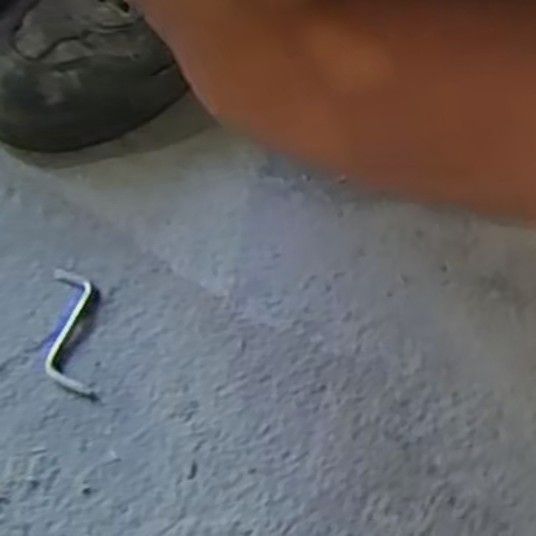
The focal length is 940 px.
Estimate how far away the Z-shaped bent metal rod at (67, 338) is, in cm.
46.0
